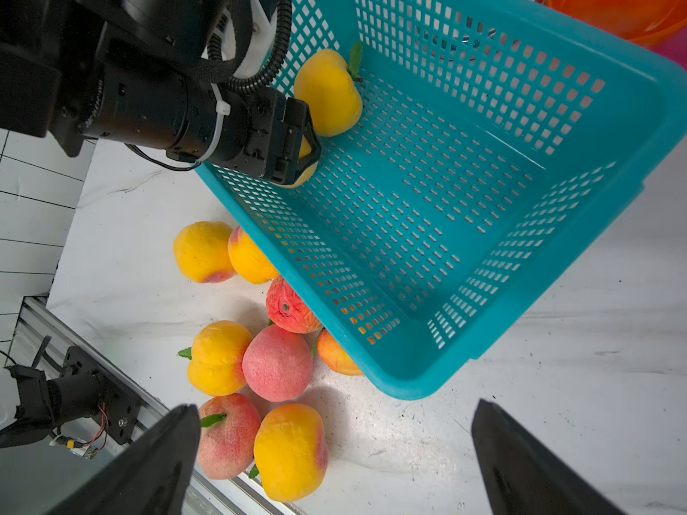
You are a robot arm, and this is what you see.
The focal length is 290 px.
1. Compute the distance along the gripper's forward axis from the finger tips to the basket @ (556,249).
~10.2 centimetres
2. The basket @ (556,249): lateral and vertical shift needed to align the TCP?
right 13.7 centimetres and up 1.2 centimetres
